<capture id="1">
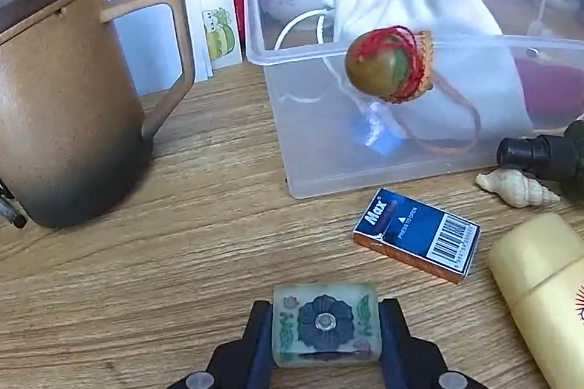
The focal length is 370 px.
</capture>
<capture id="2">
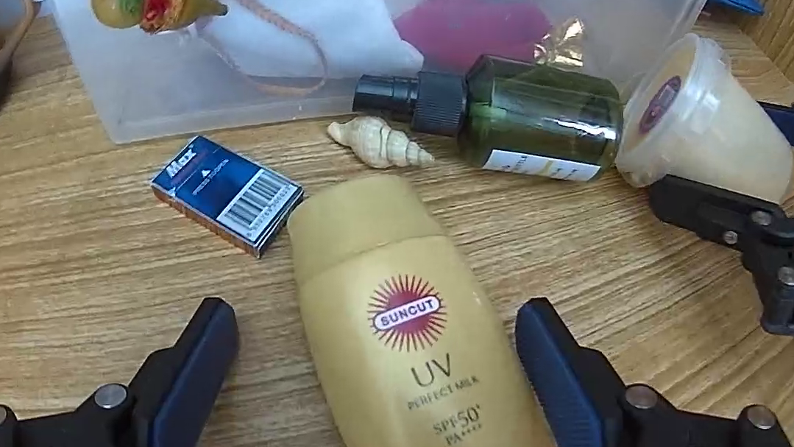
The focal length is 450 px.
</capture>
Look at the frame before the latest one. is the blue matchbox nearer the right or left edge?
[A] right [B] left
[A]
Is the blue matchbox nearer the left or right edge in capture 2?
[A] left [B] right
[A]
